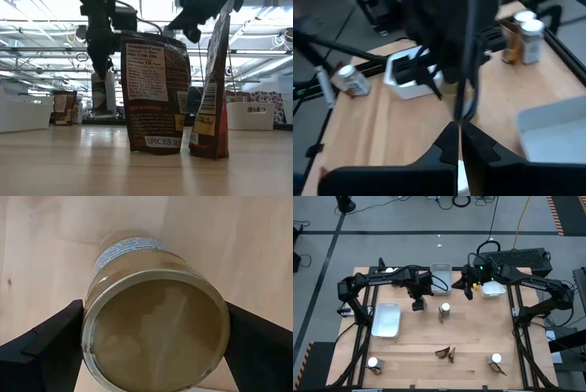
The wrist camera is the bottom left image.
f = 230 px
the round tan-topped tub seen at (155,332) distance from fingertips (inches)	0.9
